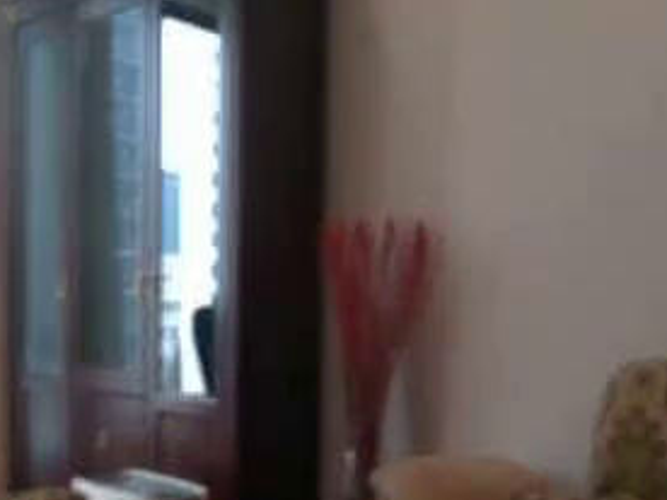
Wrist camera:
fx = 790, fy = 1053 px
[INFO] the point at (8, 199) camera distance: 3.6 m
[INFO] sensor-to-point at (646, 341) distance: 2.1 m
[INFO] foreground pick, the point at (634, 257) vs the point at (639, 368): the point at (639, 368)
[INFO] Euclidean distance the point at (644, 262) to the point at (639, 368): 0.3 m
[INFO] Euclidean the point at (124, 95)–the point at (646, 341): 2.0 m
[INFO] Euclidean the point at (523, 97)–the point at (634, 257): 0.5 m
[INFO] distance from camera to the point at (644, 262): 2.1 m
